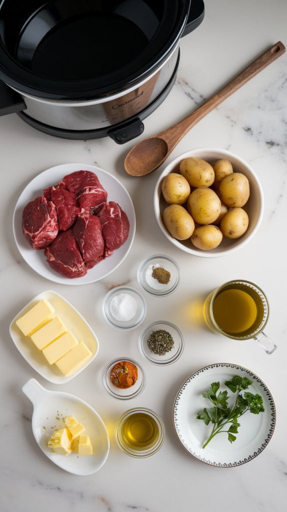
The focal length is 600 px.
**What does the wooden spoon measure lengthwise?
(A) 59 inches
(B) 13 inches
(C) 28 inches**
(B) 13 inches

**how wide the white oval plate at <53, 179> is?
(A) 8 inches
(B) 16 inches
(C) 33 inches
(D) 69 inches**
(A) 8 inches

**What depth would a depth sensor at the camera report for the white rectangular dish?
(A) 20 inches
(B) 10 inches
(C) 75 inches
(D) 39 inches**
(D) 39 inches

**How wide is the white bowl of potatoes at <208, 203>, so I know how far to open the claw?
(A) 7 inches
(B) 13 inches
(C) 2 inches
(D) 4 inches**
(A) 7 inches

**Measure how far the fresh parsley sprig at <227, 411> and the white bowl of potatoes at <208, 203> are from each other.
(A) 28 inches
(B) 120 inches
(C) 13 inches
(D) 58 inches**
(C) 13 inches

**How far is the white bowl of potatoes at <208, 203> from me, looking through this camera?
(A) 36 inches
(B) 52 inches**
(A) 36 inches

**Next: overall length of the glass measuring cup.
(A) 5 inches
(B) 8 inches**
(A) 5 inches

